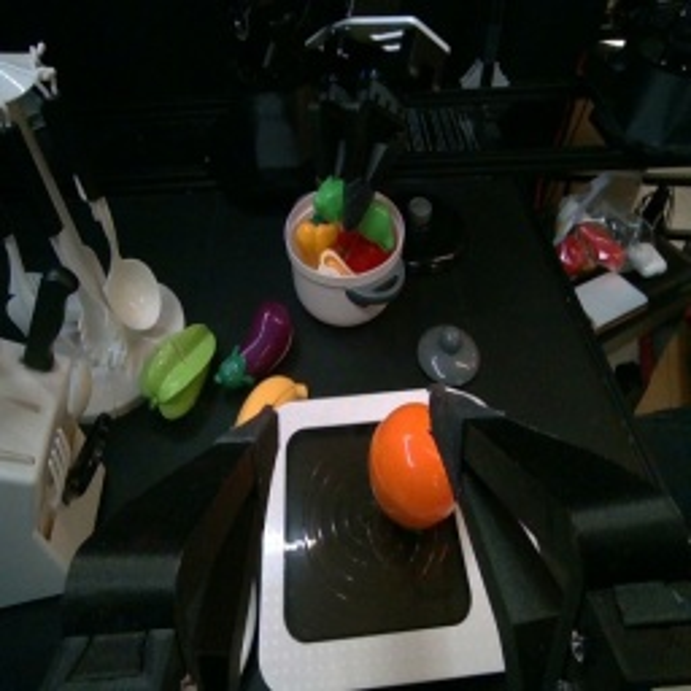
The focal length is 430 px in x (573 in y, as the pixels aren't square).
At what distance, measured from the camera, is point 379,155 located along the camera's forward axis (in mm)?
384

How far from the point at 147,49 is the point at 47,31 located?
134 millimetres

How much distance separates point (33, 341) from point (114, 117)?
478mm

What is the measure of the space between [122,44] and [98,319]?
0.433 metres

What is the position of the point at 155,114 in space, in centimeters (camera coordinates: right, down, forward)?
(-29.3, -26.8, 64.1)

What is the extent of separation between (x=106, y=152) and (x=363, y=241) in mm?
440

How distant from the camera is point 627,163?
1.932ft

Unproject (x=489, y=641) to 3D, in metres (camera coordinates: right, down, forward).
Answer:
(0.095, 0.146, 0.280)

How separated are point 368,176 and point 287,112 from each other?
0.668 feet

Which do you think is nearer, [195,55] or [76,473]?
[76,473]

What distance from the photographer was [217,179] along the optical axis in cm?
57.8

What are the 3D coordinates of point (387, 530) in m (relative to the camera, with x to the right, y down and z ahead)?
(0.031, 0.104, 0.322)

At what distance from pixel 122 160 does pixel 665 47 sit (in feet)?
2.448

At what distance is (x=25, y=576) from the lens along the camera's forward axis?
0.975 feet

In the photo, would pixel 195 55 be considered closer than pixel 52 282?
No

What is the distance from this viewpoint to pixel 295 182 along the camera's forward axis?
1.809 ft

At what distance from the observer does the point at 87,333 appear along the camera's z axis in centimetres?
36.9

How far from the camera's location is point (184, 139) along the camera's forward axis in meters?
0.631

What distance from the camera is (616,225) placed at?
26.31 inches

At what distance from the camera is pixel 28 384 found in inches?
10.85
